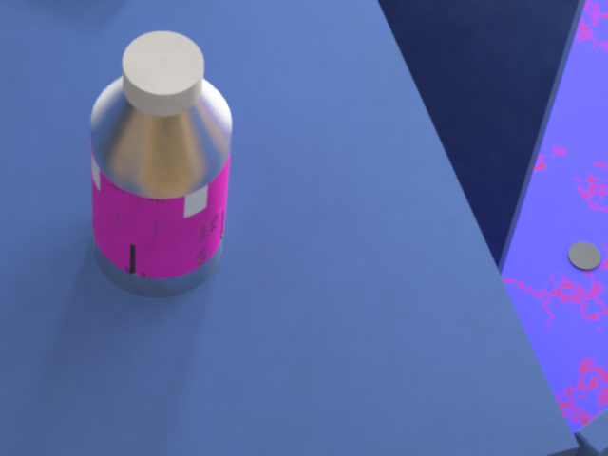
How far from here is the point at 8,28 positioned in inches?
34.01

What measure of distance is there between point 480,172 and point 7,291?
48.8 centimetres

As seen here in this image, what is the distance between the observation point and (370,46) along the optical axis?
0.875 m

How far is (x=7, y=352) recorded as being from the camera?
77.1cm

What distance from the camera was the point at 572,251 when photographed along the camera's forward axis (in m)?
1.351

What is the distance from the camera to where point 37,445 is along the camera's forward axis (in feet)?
2.457

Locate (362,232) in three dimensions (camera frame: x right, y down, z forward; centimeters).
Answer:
(2.5, 0.2, 81.7)

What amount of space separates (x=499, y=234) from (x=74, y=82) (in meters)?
0.464

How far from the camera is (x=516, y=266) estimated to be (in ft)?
4.405

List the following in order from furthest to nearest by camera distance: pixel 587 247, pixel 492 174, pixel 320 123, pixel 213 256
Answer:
pixel 587 247 > pixel 492 174 > pixel 320 123 > pixel 213 256

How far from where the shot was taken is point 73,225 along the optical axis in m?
0.807

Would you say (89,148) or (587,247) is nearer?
(89,148)

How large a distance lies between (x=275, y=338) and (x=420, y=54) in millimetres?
413

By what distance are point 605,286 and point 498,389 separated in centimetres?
57.6

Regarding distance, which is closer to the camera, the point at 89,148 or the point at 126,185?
the point at 126,185

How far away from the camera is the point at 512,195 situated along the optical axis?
1.209 metres

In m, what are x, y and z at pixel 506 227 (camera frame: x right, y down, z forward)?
(0.131, 0.000, 1.237)
